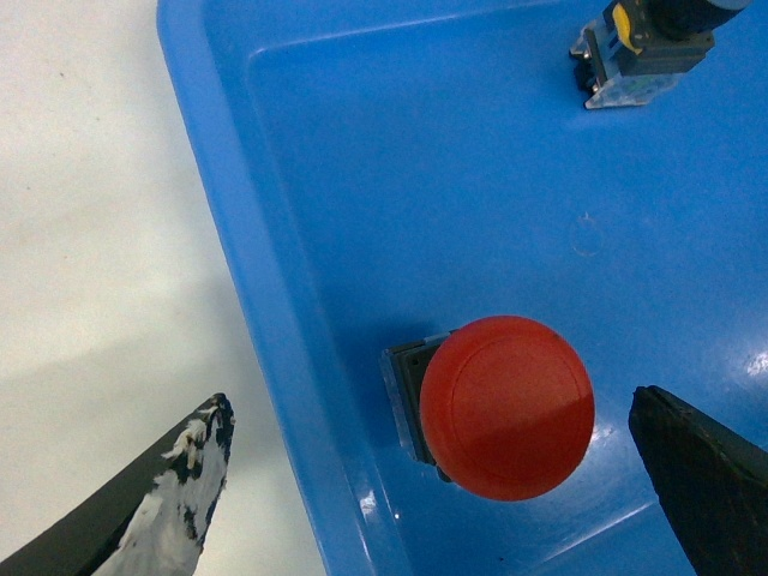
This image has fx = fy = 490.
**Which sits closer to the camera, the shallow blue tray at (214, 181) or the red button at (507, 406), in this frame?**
The red button.

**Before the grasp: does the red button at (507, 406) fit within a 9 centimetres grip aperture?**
Yes.

